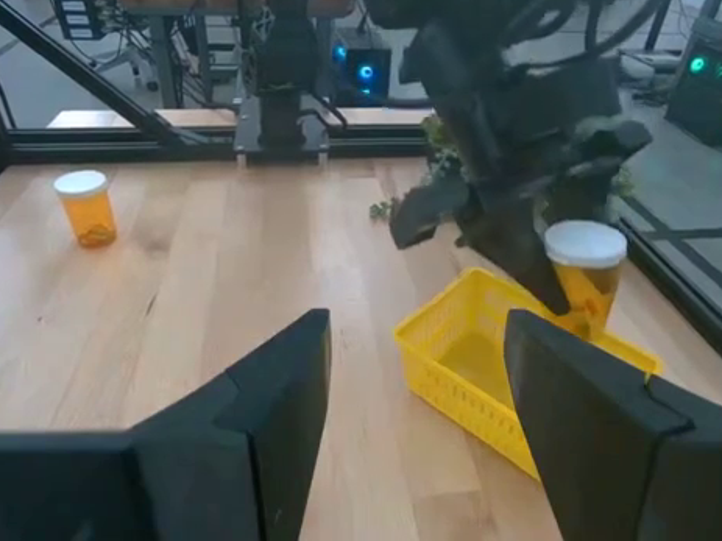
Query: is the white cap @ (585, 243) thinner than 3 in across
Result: Yep.
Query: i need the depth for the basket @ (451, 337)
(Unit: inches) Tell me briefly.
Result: 15.9 in, roughly.
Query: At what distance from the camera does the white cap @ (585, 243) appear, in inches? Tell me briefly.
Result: About 11.6 in from the camera.
